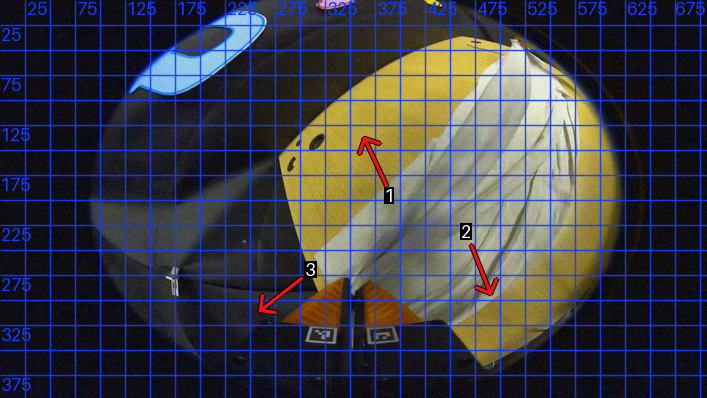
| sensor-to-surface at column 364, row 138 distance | 30.5 cm |
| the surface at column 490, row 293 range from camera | 10.9 cm |
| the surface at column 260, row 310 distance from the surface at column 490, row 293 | 55.0 cm |
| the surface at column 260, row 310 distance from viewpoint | 38.1 cm |
